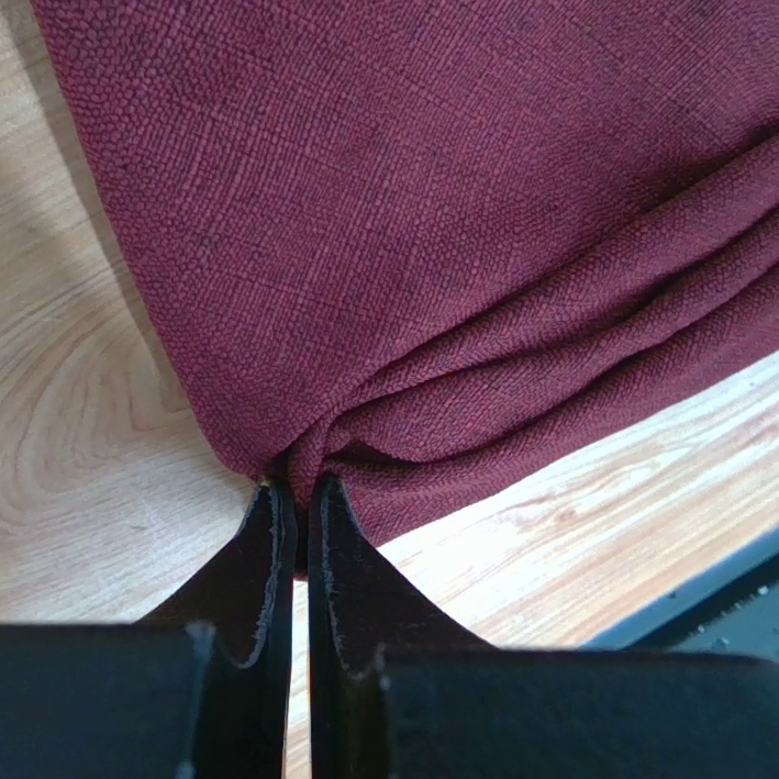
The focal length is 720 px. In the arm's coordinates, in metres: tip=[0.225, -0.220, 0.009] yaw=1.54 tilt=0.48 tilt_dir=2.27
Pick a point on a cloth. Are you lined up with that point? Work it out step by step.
Cloth: pixel (489, 212)
Where the gripper would land: (295, 480)
Offset right in the image ≈ 0.036 m
Offset up in the image ≈ 0.055 m
Image right, in the arm's axes = (cos(yaw), sin(yaw)) = (cos(1.54), sin(1.54)) = (0.031, 1.000)
Image up, in the arm's axes = (-sin(yaw), cos(yaw)) = (-1.000, 0.031)
Move = offset right · image right + offset up · image up = 0.036 · (0.031, 1.000) + 0.055 · (-1.000, 0.031) = (-0.054, 0.038) m
New position = tip + move = (0.225, -0.220) + (-0.054, 0.038) = (0.171, -0.182) m
Length of the move = √((-0.054)² + 0.038²) = 0.066 m
Lined up (within 0.02 m)? 0.066 ≥ 0.02, so no
